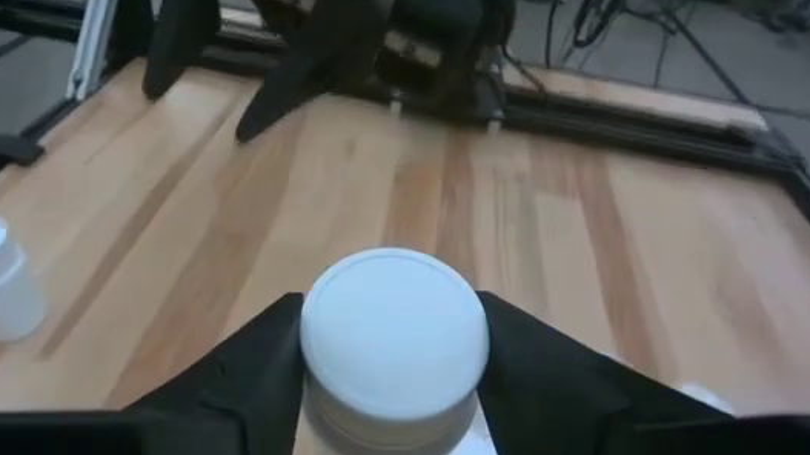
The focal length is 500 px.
Right now, the pill bottle located at (394, 328) is 0.018 metres from the gripper tips.
